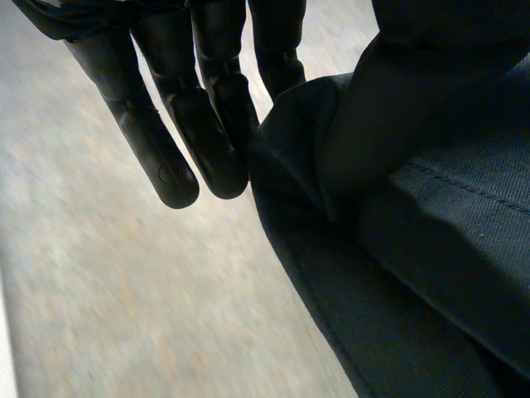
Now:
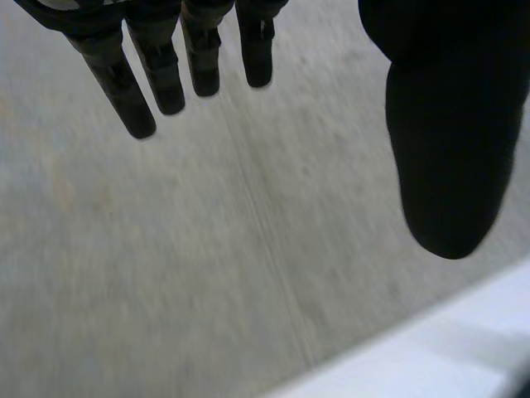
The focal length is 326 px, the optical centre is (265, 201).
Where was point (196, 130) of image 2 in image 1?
[263, 294]
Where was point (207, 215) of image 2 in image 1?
[279, 368]
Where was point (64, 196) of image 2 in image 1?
[168, 366]
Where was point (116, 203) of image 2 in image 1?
[207, 367]
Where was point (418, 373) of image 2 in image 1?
out of view
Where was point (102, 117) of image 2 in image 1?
[192, 295]
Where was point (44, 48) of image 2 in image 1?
[150, 248]
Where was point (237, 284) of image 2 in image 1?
out of view
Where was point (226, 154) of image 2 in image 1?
[289, 311]
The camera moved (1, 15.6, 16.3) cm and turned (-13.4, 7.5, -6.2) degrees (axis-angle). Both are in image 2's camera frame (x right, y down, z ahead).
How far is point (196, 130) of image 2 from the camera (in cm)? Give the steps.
Match in image 1: (263, 294)
Lens distortion: small
Corrected for the turn = (263, 294) rotated by (13.4, -7.5, 6.2) degrees = (215, 213)
Parallax in y = 213 - 130 = 83 px
Pixels from centre = 213 - 201 = 12 px
Depth = (focal length * move down - pixels from centre * move ahead) / parallax = (326 * 15.6 - 12 * 16.3) / 83 = (5085.6 - 195.6) / 83 = 4890 / 83 = 58.9 cm
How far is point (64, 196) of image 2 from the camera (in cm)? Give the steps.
Match in image 1: (168, 366)
Lens distortion: small
Corrected for the turn = (168, 366) rotated by (13.4, -7.5, 6.2) degrees = (117, 272)
Parallax in y = 272 - 196 = 76 px
Pixels from centre = 272 - 201 = 71 px
Depth = (focal length * move down - pixels from centre * move ahead) / parallax = (326 * 15.6 - 71 * 16.3) / 76 = (5085.6 - 1157.3) / 76 = 3928.3 / 76 = 51.7 cm
